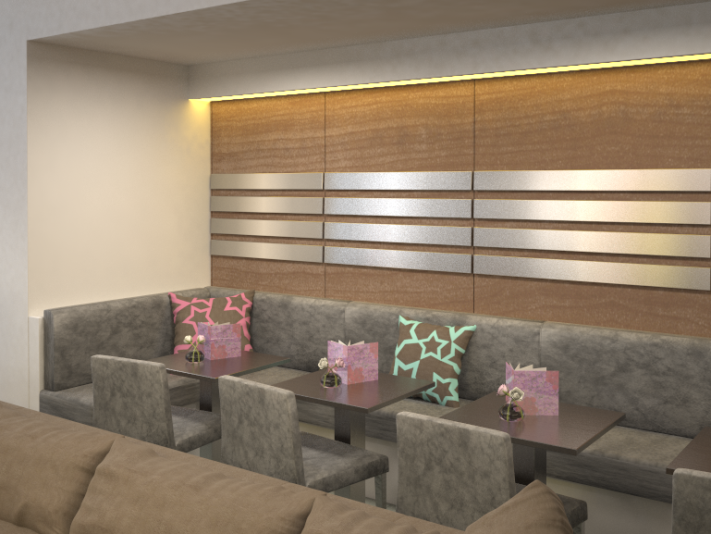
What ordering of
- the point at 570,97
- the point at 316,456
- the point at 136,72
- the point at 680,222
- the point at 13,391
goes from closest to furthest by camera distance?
the point at 316,456 → the point at 680,222 → the point at 570,97 → the point at 13,391 → the point at 136,72

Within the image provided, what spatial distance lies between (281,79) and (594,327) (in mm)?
2070

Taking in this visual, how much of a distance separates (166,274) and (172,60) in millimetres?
1240

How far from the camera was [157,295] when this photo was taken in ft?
14.8

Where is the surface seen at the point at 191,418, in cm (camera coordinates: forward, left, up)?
(355, 70, -65)

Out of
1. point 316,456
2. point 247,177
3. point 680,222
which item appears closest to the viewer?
point 316,456

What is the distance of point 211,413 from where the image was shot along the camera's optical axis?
144 inches

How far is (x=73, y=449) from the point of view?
2.59 meters

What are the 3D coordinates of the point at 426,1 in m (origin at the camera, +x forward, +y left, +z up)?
(3.11, -0.28, 1.03)

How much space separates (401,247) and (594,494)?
59.9 inches

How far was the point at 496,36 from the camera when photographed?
3672 mm

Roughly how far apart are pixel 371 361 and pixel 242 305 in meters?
1.32

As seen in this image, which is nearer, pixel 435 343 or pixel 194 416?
pixel 194 416

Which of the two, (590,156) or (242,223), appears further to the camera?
(242,223)

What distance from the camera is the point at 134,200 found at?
4.52 meters

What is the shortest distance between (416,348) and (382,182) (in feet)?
3.00

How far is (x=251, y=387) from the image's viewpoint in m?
2.93

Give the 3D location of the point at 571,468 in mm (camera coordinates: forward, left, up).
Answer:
(3259, -826, -767)

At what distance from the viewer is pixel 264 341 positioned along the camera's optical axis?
461 centimetres

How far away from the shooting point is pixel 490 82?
12.8ft

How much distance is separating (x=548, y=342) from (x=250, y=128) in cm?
217

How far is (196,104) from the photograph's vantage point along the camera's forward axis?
4.86 m

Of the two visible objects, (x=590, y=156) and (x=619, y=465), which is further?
(x=590, y=156)
